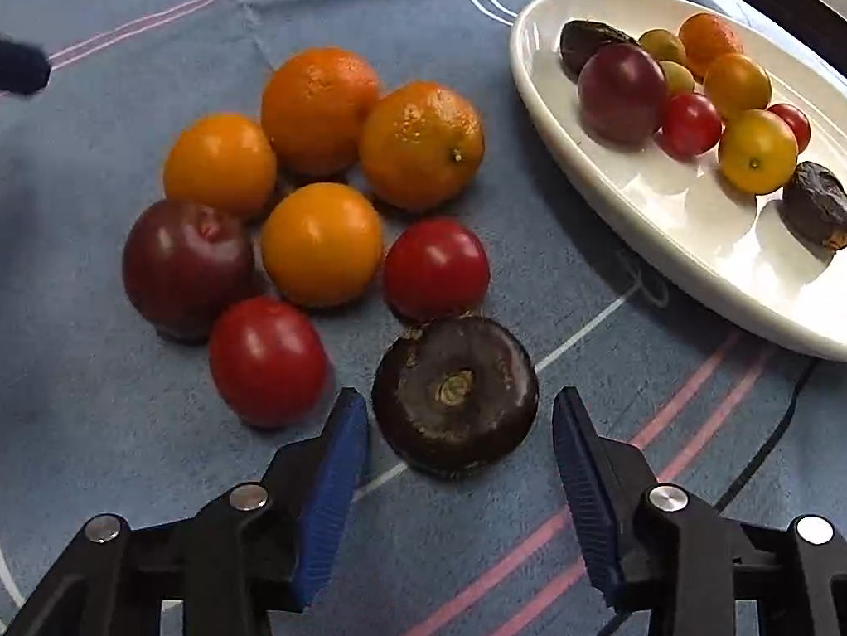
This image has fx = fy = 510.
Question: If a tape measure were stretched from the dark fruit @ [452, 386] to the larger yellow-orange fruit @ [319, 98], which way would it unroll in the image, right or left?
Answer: left

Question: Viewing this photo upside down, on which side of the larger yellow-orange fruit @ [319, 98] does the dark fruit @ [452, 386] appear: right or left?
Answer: left

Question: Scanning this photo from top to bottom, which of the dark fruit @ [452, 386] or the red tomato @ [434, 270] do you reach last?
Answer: the dark fruit

